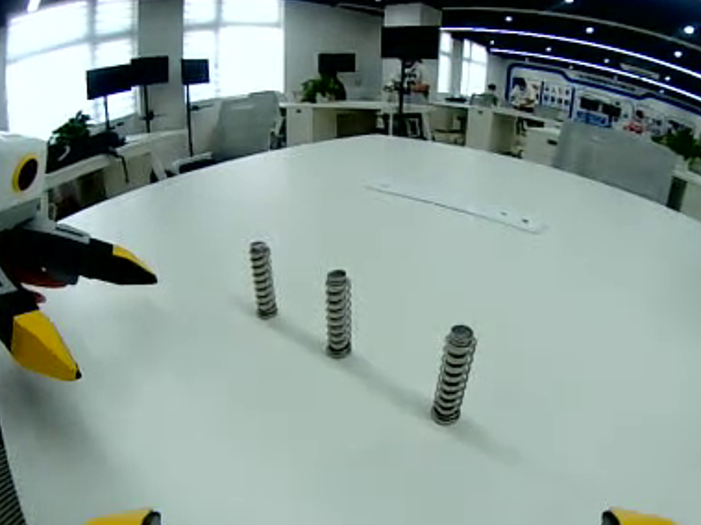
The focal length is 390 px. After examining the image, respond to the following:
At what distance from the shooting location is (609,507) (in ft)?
0.44

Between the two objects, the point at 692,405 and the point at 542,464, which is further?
the point at 692,405

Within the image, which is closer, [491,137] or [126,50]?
[126,50]

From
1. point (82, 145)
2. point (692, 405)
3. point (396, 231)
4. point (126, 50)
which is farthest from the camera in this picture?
point (126, 50)

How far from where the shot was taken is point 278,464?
0.17 m

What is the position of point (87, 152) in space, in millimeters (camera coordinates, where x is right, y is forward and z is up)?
(-1526, 1828, 716)

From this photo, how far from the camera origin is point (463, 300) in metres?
0.32

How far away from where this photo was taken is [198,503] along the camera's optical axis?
150mm

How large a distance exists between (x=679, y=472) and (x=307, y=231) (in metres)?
0.43

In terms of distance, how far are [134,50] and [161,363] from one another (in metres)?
5.13

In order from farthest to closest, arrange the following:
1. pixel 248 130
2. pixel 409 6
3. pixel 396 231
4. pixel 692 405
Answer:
pixel 409 6
pixel 248 130
pixel 396 231
pixel 692 405

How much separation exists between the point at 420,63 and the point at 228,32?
2.57 m

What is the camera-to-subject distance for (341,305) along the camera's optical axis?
0.23 m

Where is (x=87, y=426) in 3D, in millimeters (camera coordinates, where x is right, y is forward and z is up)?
(-172, 190, -94)

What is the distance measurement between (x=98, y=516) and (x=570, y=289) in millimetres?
417

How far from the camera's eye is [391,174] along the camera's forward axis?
28.94 inches

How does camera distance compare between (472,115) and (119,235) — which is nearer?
(119,235)

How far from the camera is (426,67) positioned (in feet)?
15.52

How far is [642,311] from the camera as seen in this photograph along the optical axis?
303 mm

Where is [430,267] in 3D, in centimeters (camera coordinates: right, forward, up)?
(7.7, 37.4, -0.4)

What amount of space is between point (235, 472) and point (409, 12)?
20.442 feet

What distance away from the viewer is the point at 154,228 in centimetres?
51.0

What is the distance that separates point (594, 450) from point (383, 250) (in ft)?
0.94
